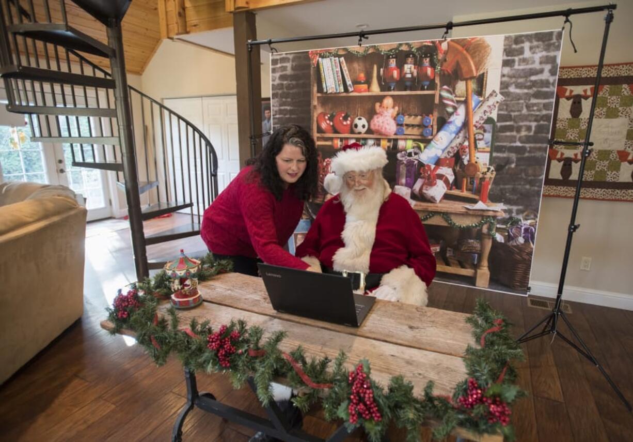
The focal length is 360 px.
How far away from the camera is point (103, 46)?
8.15 ft

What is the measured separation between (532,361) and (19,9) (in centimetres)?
410

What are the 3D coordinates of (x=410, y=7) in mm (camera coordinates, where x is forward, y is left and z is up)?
(2725, -706, 1597)

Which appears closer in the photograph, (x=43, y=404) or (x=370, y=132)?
(x=43, y=404)

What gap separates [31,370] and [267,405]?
179 cm

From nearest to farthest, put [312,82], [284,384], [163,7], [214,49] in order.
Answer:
1. [284,384]
2. [312,82]
3. [163,7]
4. [214,49]

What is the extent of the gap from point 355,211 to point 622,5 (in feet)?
7.80

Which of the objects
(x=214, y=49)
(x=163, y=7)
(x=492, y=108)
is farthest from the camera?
(x=214, y=49)

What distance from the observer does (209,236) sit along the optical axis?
75.3 inches

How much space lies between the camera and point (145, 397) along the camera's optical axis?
6.16 ft

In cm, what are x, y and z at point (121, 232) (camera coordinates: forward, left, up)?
(495, 266, -16)

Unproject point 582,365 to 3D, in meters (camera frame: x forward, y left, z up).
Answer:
(2.12, -1.55, -0.84)

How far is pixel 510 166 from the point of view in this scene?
207 cm

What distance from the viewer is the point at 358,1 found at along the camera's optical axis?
2.60 metres

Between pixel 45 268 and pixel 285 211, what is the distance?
1574 mm

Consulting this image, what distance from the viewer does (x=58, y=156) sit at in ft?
16.6

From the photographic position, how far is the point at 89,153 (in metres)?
5.64

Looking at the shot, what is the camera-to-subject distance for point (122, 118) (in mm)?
2670

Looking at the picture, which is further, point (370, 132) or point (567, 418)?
point (370, 132)

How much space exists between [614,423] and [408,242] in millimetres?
1277

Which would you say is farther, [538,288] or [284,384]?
[538,288]

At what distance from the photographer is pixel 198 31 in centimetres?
315

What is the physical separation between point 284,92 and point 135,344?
1990 mm
